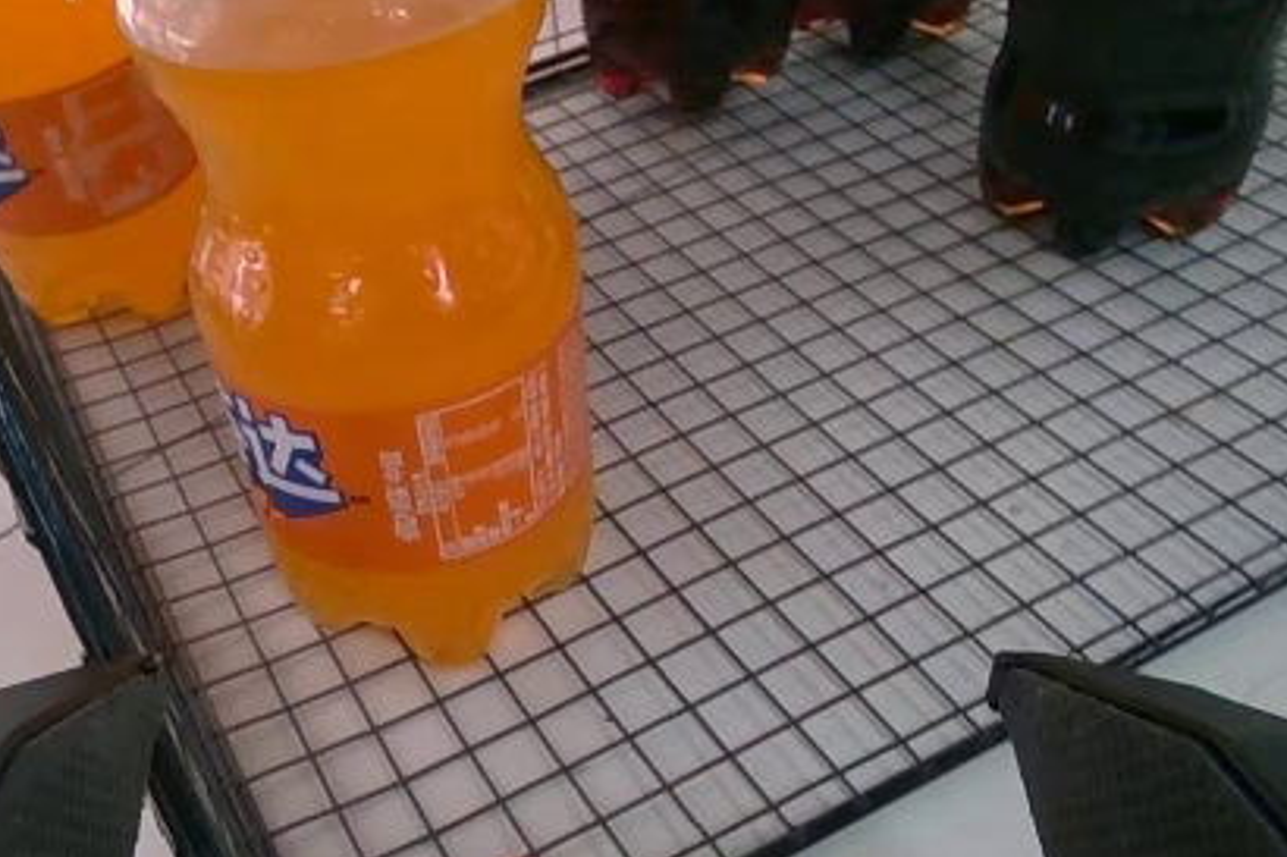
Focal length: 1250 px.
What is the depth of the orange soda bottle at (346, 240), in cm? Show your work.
Real size ≈ 5.9 cm
Edges: (191, 257), (575, 216)
Size in pixels = √((575 - 191)² + (257 - 216)²) = 386 px
Depth = focal length · real size / size in pixels = 1250 · 5.9 / 386 = 19.1 cm
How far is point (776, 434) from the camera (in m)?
0.266
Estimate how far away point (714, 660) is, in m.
0.228
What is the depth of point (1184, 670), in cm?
21.1
